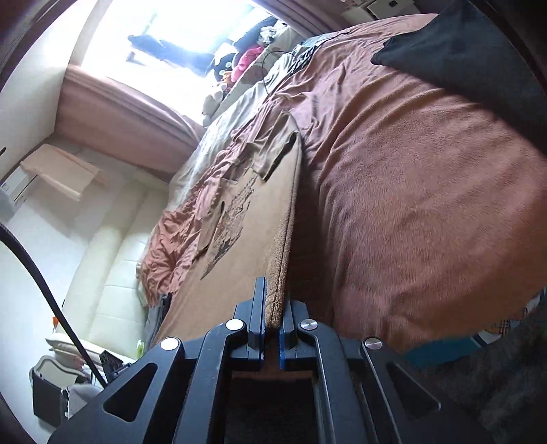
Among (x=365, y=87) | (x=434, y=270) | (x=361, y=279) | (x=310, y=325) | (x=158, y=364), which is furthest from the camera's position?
(x=365, y=87)

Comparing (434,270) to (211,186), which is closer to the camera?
(434,270)

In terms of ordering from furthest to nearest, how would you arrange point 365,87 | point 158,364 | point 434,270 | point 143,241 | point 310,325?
point 143,241 → point 365,87 → point 434,270 → point 310,325 → point 158,364

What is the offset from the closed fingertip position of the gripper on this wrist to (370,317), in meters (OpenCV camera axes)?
(0.089, 0.041, 0.033)

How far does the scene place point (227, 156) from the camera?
89.1cm

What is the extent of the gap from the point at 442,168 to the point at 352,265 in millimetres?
138

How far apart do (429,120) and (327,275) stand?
0.735 feet

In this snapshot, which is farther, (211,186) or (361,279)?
(211,186)

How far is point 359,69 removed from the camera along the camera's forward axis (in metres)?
0.340

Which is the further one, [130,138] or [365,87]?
[130,138]

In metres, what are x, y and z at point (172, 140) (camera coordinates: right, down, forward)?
(-0.877, -0.807, 1.648)

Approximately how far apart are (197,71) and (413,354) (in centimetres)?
229.3

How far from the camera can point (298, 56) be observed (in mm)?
773

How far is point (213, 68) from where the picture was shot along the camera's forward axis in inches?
68.48

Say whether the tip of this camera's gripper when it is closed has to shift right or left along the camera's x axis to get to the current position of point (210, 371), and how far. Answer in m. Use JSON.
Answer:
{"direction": "left", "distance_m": 0.021}

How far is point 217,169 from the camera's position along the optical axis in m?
1.024

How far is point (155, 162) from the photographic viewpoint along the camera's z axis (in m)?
1.792

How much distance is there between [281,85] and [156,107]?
1.296 metres

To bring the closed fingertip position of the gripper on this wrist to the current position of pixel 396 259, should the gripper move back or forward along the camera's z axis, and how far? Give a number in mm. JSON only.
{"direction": "forward", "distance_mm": 36}

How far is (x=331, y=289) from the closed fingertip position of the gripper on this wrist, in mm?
107

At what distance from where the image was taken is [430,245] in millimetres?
141

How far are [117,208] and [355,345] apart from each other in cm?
204.5

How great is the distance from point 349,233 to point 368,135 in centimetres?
14.9

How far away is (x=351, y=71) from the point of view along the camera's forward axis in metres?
0.371

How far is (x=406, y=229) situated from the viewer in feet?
0.546

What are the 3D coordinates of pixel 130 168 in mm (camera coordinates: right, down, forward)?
(-1447, -646, 1803)

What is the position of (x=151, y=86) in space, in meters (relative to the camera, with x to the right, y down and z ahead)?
(-1.112, -1.362, 1.422)
